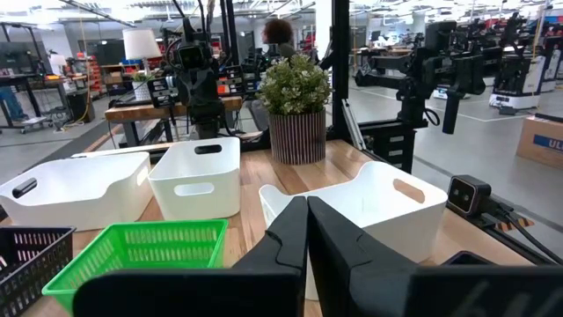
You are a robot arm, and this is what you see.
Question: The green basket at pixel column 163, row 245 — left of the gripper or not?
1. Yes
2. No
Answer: 1. Yes

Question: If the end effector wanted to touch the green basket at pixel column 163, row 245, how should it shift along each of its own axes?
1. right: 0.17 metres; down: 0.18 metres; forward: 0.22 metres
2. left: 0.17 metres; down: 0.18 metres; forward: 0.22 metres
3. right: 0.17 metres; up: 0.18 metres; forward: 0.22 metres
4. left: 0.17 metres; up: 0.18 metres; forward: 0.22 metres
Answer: 2. left: 0.17 metres; down: 0.18 metres; forward: 0.22 metres

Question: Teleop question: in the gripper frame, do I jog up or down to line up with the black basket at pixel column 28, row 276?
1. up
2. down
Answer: 2. down

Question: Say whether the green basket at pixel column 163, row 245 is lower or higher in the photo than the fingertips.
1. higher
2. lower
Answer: 2. lower

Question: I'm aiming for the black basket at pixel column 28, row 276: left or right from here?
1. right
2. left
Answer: 2. left

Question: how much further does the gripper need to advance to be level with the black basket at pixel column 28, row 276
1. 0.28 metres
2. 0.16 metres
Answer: 2. 0.16 metres

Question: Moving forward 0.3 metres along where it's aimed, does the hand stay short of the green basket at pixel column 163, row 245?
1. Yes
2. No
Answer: 2. No

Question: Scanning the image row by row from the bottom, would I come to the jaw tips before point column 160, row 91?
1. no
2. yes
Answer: 2. yes

